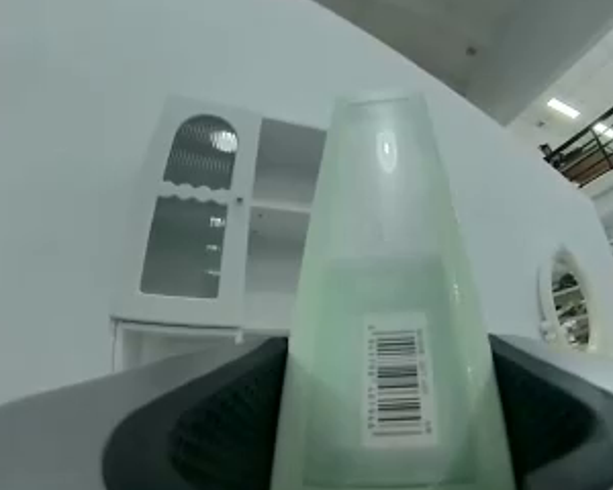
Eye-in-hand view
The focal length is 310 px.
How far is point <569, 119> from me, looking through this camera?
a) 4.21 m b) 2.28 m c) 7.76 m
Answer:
a) 4.21 m
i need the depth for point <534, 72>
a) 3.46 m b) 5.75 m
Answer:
a) 3.46 m
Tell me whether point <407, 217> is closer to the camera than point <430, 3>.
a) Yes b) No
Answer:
a) Yes
